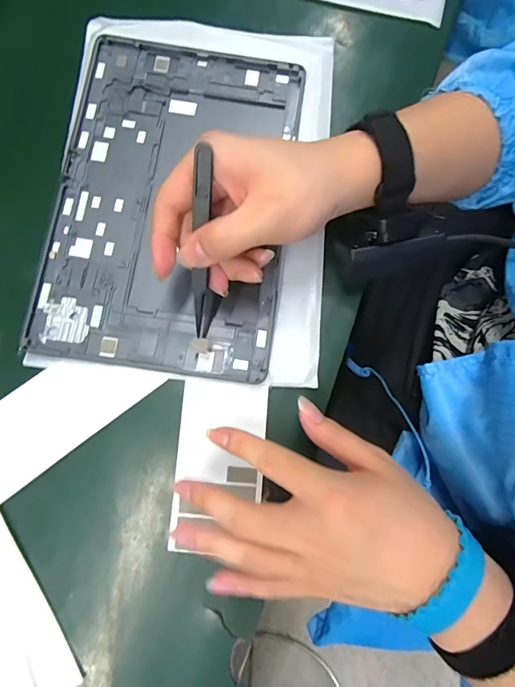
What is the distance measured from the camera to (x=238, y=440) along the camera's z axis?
23.8 centimetres

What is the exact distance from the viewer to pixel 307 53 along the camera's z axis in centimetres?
33.0

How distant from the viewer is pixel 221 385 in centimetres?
27.7

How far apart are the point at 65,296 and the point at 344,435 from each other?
0.211m

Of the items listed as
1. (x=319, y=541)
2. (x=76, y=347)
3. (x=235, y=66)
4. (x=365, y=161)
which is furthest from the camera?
(x=235, y=66)

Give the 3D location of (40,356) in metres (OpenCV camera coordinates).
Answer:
(-0.146, 0.009, 0.272)

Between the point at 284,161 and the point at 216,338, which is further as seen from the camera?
the point at 216,338

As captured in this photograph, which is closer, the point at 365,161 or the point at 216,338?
the point at 365,161

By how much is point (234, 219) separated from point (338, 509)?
16.2 cm

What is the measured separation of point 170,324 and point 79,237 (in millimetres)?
94

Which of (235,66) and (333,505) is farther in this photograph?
(235,66)

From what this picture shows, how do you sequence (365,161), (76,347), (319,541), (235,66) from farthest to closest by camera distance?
(235,66) > (76,347) > (365,161) > (319,541)

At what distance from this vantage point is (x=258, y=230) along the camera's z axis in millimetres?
216

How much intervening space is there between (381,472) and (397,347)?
20.8 centimetres

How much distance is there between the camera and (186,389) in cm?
27.6

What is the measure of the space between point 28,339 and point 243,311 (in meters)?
0.147

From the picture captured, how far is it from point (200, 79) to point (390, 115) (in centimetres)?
16.8

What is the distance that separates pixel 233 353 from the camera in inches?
10.99

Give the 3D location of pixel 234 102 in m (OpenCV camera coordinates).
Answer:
(-0.019, -0.192, 0.320)

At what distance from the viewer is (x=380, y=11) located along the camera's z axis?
341 millimetres

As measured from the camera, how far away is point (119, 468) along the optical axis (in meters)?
0.269

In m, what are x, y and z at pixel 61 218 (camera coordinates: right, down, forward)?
(-0.143, -0.092, 0.294)

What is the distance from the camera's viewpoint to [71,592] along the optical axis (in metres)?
0.255
